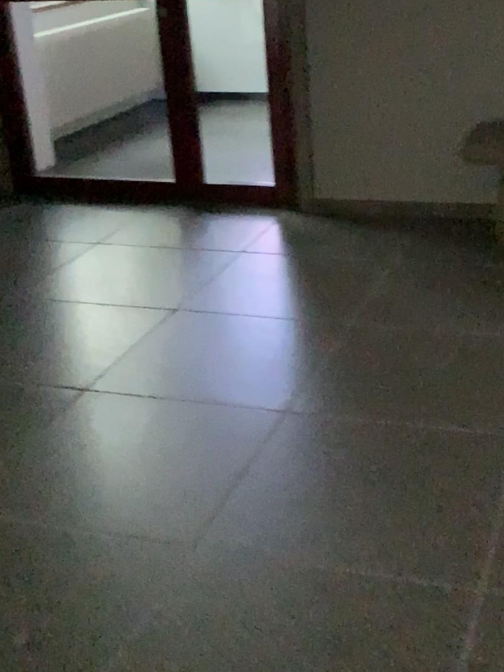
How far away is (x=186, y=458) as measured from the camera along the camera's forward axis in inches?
110

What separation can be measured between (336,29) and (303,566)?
290 cm

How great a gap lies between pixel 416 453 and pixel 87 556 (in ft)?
2.99

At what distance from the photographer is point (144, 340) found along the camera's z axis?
358 centimetres

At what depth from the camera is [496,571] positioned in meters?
2.22

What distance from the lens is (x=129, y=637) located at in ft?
7.05

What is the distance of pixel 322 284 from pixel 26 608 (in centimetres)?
202

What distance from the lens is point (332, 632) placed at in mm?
2096

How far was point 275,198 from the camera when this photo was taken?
195 inches

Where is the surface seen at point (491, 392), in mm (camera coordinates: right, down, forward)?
(725, 170, 2992)

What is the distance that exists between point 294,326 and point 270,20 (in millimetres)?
1783

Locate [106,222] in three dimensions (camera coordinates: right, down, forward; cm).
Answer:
(-71, -56, 491)

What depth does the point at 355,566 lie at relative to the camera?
2.30 metres

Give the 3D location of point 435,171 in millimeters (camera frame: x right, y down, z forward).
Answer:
(843, -758, 4522)

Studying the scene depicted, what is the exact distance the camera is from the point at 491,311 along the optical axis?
11.6 feet

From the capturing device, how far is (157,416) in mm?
3048
